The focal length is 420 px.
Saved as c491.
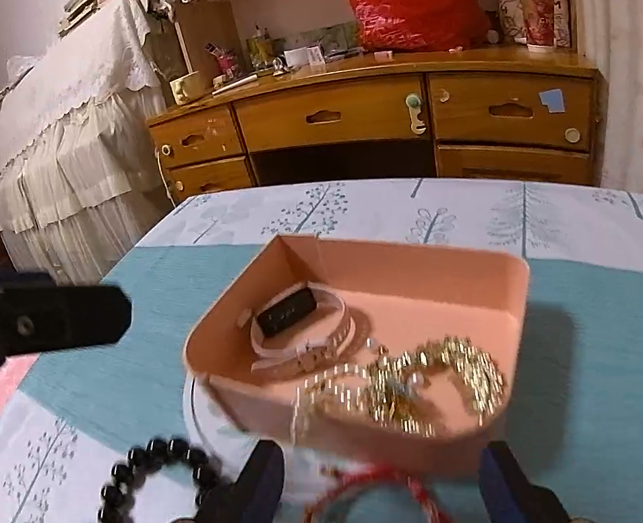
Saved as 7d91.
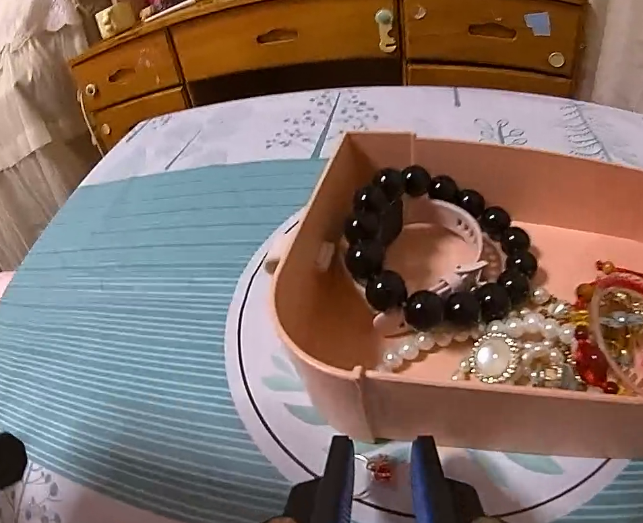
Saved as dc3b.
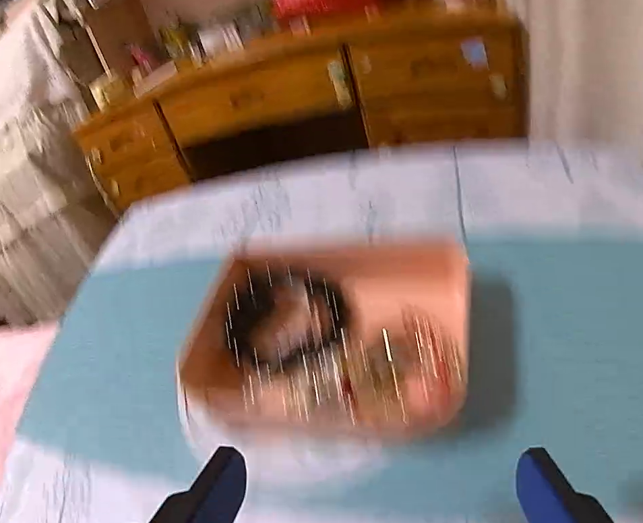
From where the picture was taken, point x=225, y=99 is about 36 inches away.
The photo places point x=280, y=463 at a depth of 9 inches.
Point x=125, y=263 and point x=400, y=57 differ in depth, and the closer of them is point x=125, y=263.
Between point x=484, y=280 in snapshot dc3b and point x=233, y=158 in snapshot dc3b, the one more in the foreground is point x=484, y=280 in snapshot dc3b.
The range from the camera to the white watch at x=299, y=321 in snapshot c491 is 11 inches.
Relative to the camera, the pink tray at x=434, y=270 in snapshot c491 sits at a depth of 10 inches.
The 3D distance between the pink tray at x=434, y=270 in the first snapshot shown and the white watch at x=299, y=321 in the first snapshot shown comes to 4 inches.
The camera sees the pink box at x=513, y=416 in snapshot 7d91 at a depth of 4 inches.
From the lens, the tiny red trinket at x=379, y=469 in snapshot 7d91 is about 5 inches away.
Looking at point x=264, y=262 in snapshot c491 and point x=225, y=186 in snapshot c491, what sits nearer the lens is point x=264, y=262 in snapshot c491.
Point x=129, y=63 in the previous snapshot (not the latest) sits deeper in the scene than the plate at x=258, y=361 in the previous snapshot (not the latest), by 27 inches.
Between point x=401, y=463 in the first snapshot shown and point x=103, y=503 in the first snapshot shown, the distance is 7 inches.
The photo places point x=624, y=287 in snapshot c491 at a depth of 9 inches.
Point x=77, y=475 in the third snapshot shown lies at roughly 10 inches from the camera.
